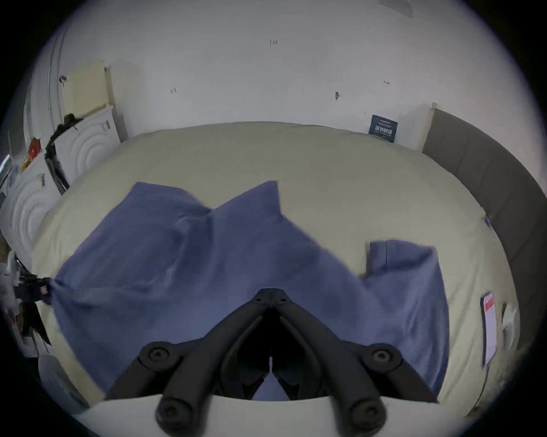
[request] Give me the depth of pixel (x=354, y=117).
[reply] 69.3 centimetres.
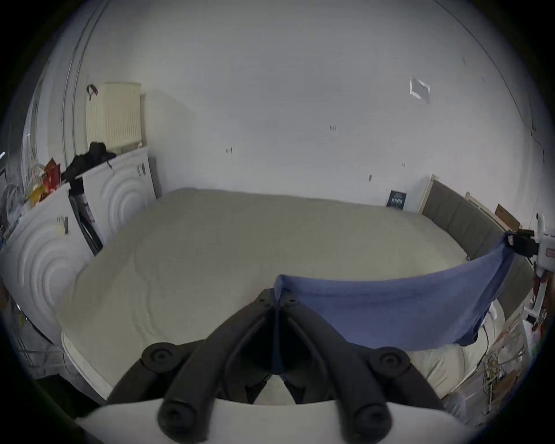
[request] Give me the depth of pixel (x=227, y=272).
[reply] 48.5 centimetres.
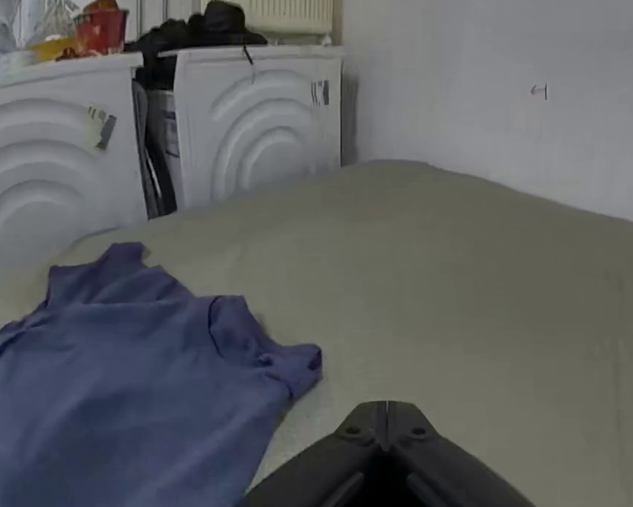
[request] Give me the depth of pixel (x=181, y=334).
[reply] 47.4 centimetres.
